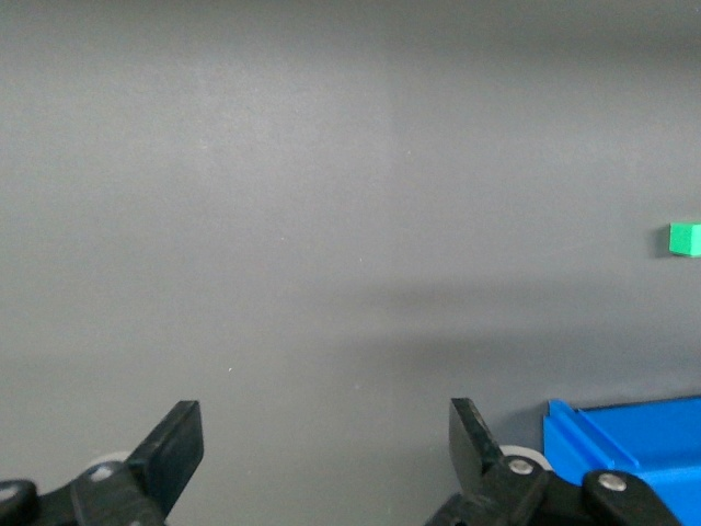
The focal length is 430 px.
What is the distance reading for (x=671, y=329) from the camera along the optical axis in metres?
0.528

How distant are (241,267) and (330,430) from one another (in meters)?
0.236

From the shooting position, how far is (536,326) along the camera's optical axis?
52.4cm

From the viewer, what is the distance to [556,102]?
477 millimetres

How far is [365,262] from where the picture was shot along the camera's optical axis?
50.6 cm

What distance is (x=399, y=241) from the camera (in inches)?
19.78

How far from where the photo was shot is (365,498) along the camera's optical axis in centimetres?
56.3

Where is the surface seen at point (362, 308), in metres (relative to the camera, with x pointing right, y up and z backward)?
(0.010, -0.049, -0.516)

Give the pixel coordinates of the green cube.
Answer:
(686,237)

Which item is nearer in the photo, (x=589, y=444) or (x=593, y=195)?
(x=589, y=444)

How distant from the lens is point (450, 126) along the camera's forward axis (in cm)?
48.0

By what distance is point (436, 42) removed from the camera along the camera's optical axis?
46.3 cm

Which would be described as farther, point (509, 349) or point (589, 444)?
point (509, 349)

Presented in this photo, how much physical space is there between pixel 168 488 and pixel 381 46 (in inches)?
18.32

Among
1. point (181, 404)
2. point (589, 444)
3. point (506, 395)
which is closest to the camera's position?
point (181, 404)

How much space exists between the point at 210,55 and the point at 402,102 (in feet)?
0.710

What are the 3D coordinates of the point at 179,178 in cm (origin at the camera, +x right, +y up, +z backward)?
(-20.0, 10.3, -48.4)

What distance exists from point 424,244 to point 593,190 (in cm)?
20.8
